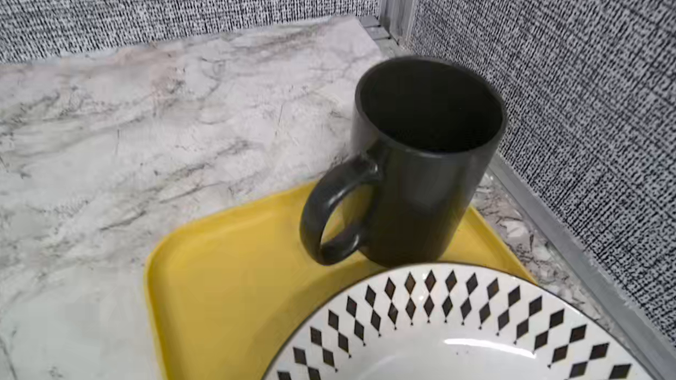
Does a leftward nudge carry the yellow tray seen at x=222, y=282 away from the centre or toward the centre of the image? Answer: away from the centre
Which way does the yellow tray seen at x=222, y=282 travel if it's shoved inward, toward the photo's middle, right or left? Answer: right
